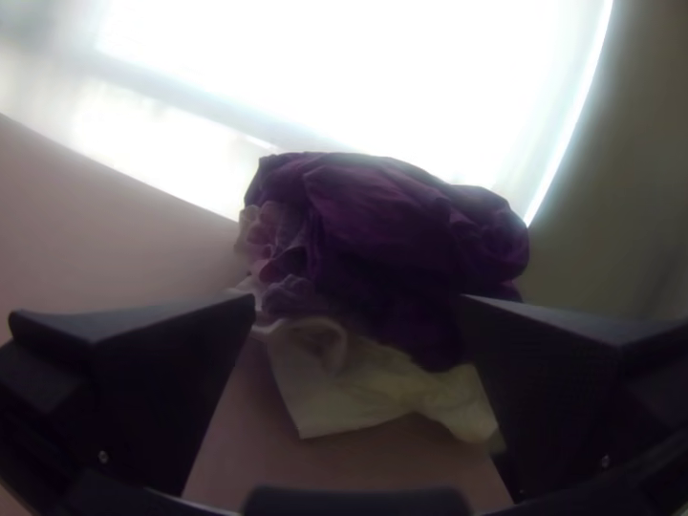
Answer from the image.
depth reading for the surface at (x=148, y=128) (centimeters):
57.1
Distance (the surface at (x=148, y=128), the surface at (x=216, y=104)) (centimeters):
16.6
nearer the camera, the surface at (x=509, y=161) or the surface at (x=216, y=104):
surface at (x=216, y=104)
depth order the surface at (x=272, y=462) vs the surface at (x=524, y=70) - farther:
surface at (x=524, y=70)
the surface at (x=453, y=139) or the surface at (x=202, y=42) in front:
surface at (x=202, y=42)
